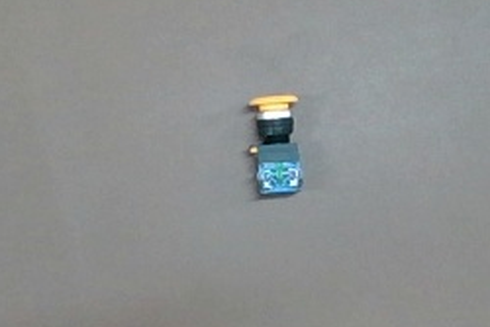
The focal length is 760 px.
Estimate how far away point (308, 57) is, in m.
0.617
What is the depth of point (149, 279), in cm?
63.2
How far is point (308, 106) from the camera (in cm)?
62.1
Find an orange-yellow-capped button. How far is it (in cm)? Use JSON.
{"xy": [277, 149], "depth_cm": 59.8}
